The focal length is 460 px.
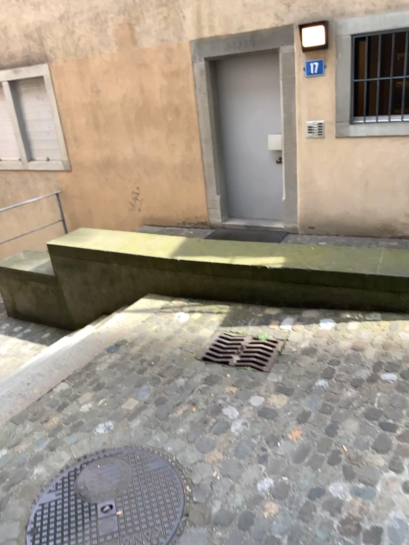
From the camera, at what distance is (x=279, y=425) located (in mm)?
2338

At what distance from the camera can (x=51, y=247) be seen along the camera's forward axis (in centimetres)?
452

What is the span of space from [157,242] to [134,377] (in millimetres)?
1542

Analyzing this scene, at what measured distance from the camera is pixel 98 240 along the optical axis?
4.34 meters

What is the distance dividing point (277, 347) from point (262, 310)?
1.68 ft

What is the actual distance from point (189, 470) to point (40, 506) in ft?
2.24

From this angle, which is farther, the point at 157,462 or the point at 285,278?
the point at 285,278

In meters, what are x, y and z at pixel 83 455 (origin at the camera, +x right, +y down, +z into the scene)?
(-0.61, 0.96, 2.31)

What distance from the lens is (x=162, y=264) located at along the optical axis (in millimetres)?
3883

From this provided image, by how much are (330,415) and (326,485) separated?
1.49 feet

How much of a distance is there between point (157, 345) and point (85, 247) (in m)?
1.47

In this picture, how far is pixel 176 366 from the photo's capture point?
9.72 feet

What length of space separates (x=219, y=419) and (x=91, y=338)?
1.35 m

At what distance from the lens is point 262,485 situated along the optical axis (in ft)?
6.56

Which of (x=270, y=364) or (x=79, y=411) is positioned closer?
(x=79, y=411)

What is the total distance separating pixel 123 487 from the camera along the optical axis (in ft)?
6.85

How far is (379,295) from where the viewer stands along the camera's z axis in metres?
3.16

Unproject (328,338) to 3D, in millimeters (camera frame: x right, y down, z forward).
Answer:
(827, 478, 3027)

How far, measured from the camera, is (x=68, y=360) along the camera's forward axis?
3.12m

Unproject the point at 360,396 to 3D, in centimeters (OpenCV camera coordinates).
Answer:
(84, 70, 245)

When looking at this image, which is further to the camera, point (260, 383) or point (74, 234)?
point (74, 234)

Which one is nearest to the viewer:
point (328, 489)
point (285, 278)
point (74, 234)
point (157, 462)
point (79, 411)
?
point (328, 489)

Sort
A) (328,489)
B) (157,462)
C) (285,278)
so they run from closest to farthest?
(328,489), (157,462), (285,278)
